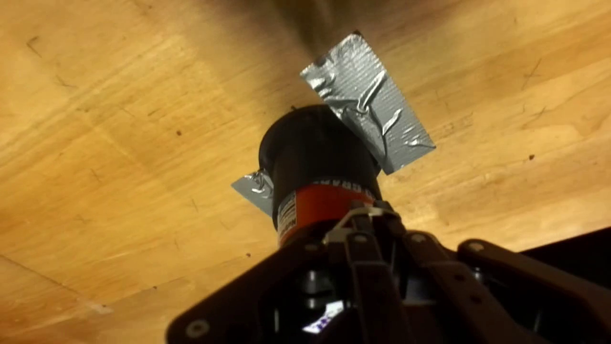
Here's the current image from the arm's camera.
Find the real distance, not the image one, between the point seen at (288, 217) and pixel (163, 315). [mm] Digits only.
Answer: 360
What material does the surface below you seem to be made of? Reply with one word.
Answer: Wood
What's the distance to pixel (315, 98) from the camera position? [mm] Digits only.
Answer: 259
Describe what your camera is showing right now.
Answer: My dark gripper is over a light wooden surface, next to a black and orange-red cylindrical object with pieces of silver tape beside it.
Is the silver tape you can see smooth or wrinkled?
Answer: The silver tape is wrinkled.
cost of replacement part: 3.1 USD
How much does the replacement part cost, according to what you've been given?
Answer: The replacement part costs 3.1 USD.
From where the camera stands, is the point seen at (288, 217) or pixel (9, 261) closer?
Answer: point seen at (288, 217)
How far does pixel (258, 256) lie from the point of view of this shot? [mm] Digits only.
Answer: 392
